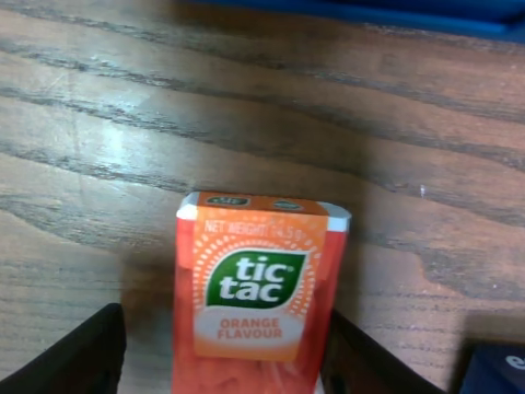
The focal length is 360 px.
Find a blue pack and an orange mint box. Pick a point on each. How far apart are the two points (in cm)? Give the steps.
Blue pack: at (511, 370), depth: about 8.9 cm
Orange mint box: at (260, 244), depth: about 8.0 cm
Offset across the image: about 7.3 cm
Depth offset = 8.9 - 8.0 = 0.9 cm
Straight-line distance = sqrt(offset across the image^2 + depth offset^2) = sqrt(7.3^2 + 0.9^2) = 7.4 cm
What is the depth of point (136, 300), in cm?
9.9
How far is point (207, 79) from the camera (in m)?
0.086
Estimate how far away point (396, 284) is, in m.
0.097
